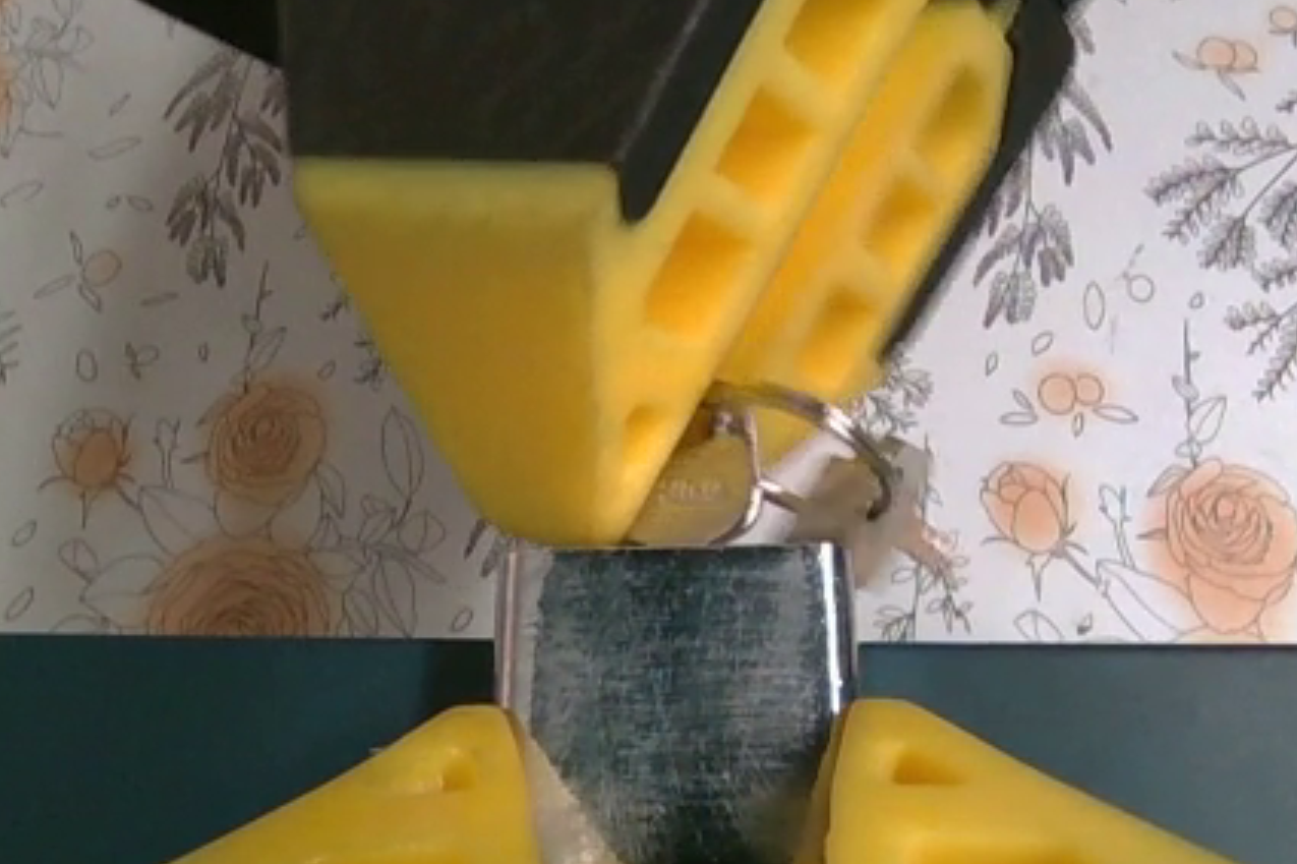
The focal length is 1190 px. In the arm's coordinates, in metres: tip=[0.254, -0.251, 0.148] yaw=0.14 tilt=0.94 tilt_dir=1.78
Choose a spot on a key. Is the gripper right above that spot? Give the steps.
Key: pixel (703, 502)
Going straight down, the gripper lands at: (680, 779)
Error right in the image ≈ 0.002 m
Error up in the image ≈ 0.024 m
Image right, in the arm's axes = (cos(yaw), sin(yaw)) = (cos(0.14), sin(0.14)) = (0.990, 0.140)
Image up, in the arm's axes = (-sin(yaw), cos(yaw)) = (-0.140, 0.990)
Move = error right × image right + error up × image up = 0.002 × (0.990, 0.140) + 0.024 × (-0.140, 0.990) = (-0.001, 0.024) m
New position = tip + move = (0.254, -0.251) + (-0.001, 0.024) = (0.253, -0.227) m
Distance to move = √((-0.001)² + 0.024²) = 0.024 m
Lined up (within 0.02 m)? 0.024 ≥ 0.02, so no
